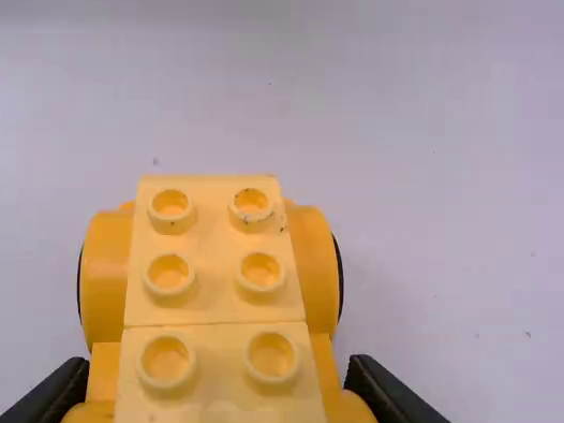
how far left right up down to get on the yellow car seen at (224, 319)
Give it in inches. No need to be exact.

Left 0 in, up 1 in.

